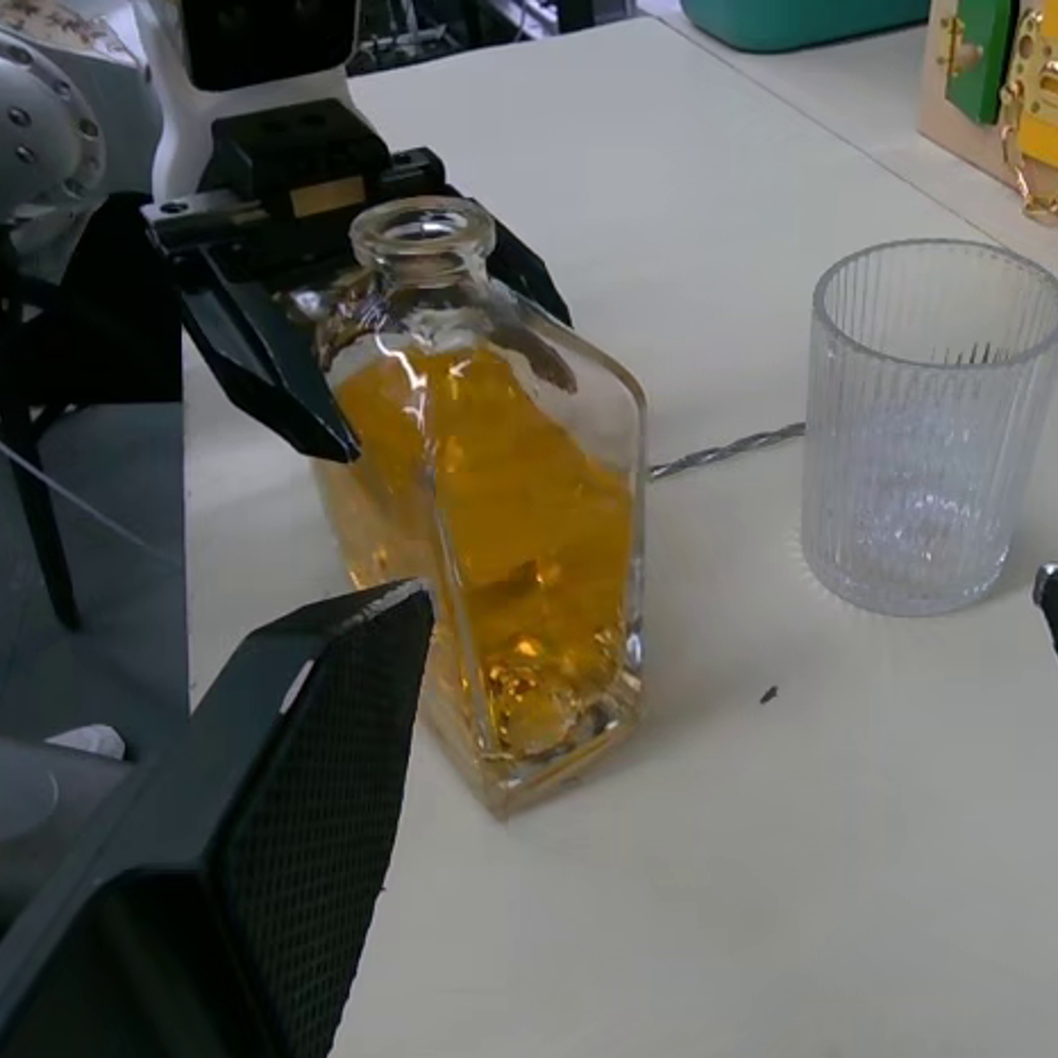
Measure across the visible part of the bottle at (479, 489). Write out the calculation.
Actual span ≈ 14.2 cm
Edges: (474, 788), (484, 211)
Apparent span = sqrt((484 - 474)^2 + (788 - 211)^2) = 577 px
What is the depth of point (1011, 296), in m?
0.258
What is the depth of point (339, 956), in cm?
7.4
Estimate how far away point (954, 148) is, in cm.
50.7
